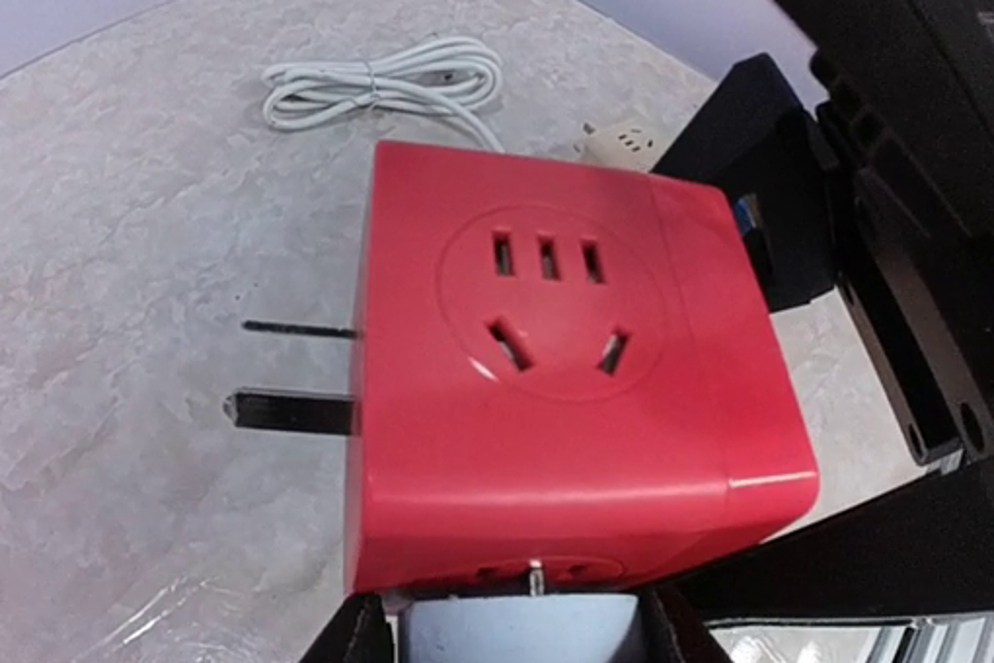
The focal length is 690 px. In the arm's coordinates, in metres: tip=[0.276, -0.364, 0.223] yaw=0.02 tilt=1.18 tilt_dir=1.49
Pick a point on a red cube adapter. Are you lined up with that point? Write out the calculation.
Red cube adapter: pixel (579, 408)
Spot straight below the gripper: (509, 619)
Gap right in the image ≈ 0.000 m
Gap up in the image ≈ 0.015 m
Image right, in the arm's axes = (cos(yaw), sin(yaw)) = (cos(0.02), sin(0.02)) = (1.000, 0.020)
Image up, in the arm's axes = (-sin(yaw), cos(yaw)) = (-0.020, 1.000)
Move = gap right × image right + gap up × image up = 0.000 × (1.000, 0.020) + 0.015 × (-0.020, 1.000) = (0.000, 0.015) m
New position = tip + move = (0.276, -0.364) + (0.000, 0.015) = (0.276, -0.349) m
Distance to move = √(0.000² + 0.015²) = 0.015 m
Lined up (within 0.02 m)? 0.015 < 0.02, so yes
